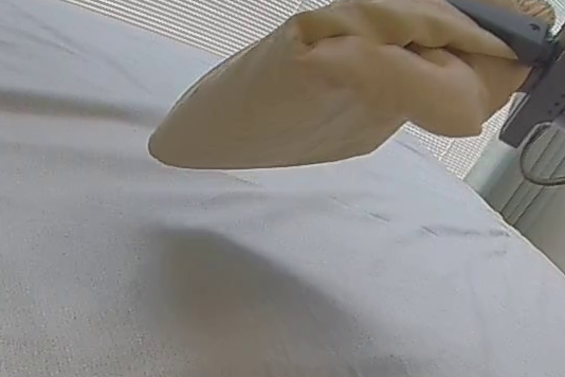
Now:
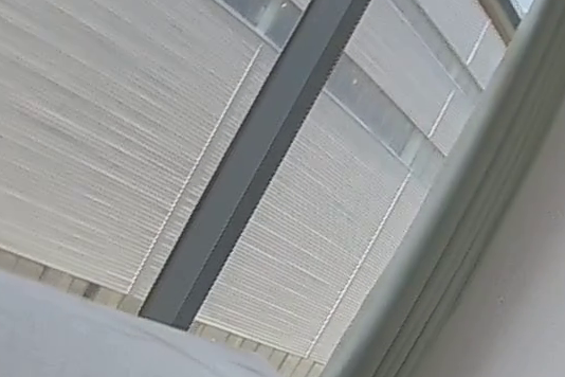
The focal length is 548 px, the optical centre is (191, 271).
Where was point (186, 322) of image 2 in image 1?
hidden
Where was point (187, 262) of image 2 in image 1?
hidden
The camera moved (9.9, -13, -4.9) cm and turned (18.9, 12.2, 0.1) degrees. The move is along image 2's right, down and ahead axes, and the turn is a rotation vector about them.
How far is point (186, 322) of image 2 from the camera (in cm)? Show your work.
In image 1: hidden, so can't triangulate
Estimated depth ≈ 161.6 cm
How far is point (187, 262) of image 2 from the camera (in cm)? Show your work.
In image 1: hidden, so can't triangulate
Estimated depth ≈ 161.4 cm
